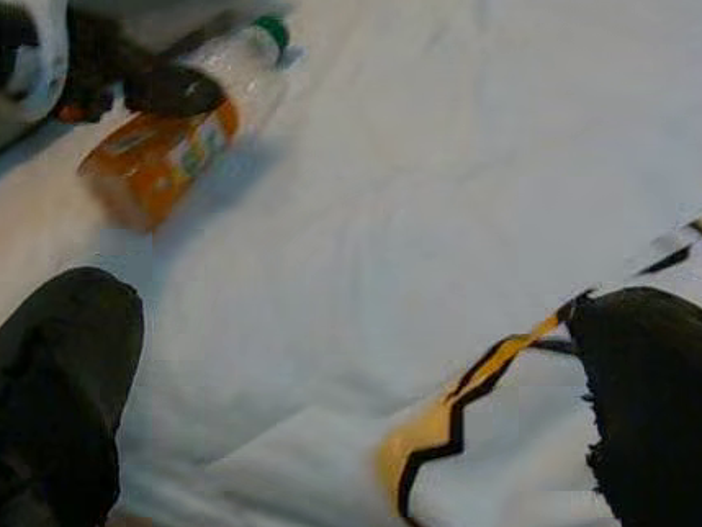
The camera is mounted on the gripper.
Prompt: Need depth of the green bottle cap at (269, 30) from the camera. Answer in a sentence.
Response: By my estimate, the green bottle cap at (269, 30) is 0.457 m from the camera.

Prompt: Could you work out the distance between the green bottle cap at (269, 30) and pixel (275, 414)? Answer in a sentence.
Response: A string stretched from the green bottle cap at (269, 30) to pixel (275, 414) would measure 0.269 m.

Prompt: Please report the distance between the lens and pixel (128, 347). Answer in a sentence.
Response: By my estimate, pixel (128, 347) is 0.094 m from the camera.

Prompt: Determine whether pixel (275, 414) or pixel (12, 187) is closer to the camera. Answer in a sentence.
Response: Out of pixel (275, 414) and pixel (12, 187), closest to the camera is pixel (275, 414).

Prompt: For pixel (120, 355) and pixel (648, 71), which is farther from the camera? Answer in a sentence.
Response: Of pixel (120, 355) and pixel (648, 71), the one farther from the camera is pixel (648, 71).

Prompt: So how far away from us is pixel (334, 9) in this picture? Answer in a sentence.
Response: The depth of pixel (334, 9) is 0.487 m.

